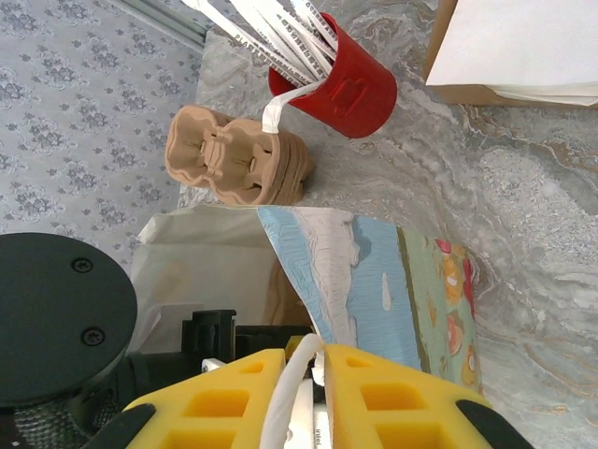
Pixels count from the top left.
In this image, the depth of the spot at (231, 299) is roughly 24.6 cm.
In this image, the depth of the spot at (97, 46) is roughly 66.4 cm.
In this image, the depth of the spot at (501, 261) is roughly 32.4 cm.
